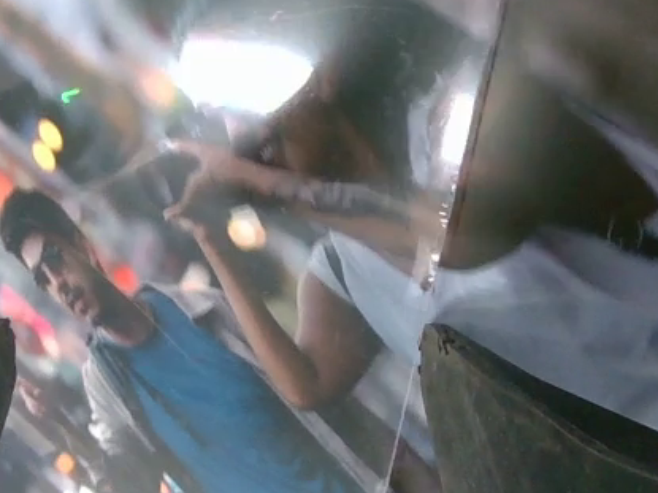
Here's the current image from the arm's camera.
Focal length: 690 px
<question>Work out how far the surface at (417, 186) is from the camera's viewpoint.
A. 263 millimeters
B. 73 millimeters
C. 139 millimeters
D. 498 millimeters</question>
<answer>C</answer>
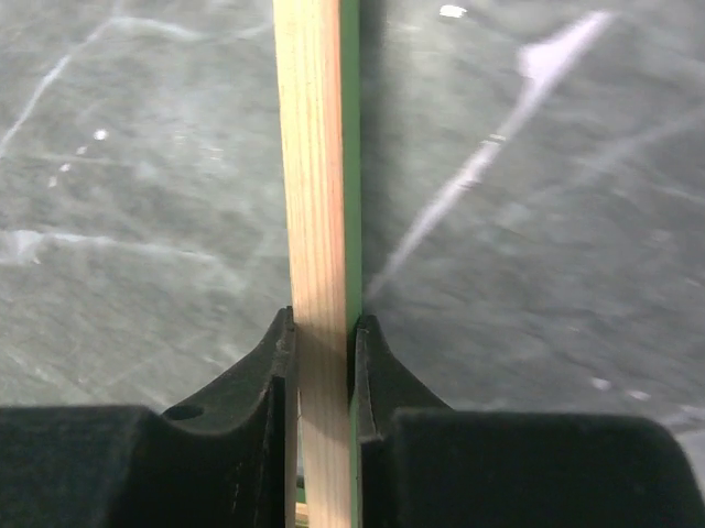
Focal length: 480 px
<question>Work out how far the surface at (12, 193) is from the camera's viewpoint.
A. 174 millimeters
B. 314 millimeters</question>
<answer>A</answer>
